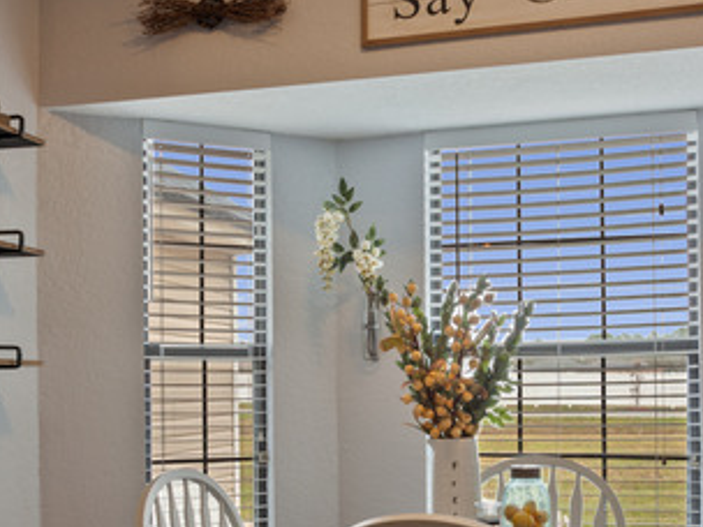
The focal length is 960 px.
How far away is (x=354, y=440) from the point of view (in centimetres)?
350

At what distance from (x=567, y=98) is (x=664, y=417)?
112cm

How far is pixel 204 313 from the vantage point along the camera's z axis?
3.39m

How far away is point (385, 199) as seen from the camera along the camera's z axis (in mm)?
3578

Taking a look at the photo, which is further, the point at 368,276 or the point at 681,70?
the point at 368,276

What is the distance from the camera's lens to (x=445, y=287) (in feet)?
11.5

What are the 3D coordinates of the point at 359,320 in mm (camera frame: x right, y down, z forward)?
(32, 211, 3516)

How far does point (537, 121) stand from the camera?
341cm

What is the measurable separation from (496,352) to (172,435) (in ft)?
4.56

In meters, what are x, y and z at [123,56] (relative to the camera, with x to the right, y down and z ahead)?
(-0.71, -0.64, 3.15)

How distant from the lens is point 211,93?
306 centimetres

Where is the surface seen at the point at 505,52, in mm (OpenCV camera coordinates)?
(441, -597, 2790)

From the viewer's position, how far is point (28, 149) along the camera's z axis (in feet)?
10.4

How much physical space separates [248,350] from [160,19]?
3.75 ft

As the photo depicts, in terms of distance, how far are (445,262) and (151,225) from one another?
1041 millimetres

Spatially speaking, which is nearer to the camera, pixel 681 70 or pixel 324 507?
pixel 681 70

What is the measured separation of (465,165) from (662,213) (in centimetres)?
72

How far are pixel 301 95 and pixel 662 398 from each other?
1.58 metres

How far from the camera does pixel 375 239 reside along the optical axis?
136 inches

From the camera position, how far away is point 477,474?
2.30m

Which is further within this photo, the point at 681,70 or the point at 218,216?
the point at 218,216
